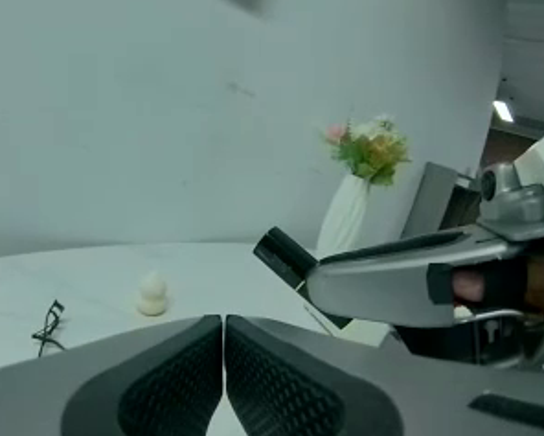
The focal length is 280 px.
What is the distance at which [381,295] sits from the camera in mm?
142

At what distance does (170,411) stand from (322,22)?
0.67 metres

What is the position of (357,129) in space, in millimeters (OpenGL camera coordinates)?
(158, 155, -487)

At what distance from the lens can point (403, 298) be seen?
136 mm

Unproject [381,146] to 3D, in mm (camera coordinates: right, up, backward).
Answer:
(196, 122, -479)

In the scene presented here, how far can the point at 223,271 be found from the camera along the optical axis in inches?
19.26

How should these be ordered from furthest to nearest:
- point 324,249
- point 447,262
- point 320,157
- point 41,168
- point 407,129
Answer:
point 407,129, point 320,157, point 324,249, point 41,168, point 447,262

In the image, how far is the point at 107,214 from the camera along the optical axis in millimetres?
416

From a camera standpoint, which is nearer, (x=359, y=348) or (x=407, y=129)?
(x=359, y=348)

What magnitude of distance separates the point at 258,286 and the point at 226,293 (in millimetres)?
65

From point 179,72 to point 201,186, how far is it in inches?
8.37

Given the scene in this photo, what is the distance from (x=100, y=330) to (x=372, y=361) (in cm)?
32.0

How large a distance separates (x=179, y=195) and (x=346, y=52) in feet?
1.68

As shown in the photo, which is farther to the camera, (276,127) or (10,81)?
(276,127)

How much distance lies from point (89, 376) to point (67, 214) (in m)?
0.43

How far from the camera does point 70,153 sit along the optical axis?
342 millimetres

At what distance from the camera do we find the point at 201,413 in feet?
0.30

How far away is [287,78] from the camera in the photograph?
0.53 m

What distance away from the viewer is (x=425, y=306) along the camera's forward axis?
13.1 cm

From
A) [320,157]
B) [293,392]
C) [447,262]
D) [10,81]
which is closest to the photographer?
[293,392]

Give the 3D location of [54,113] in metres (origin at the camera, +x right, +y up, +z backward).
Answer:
(-0.309, 0.146, -0.303)

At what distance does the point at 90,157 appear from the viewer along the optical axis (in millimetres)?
364

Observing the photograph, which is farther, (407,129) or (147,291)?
(407,129)
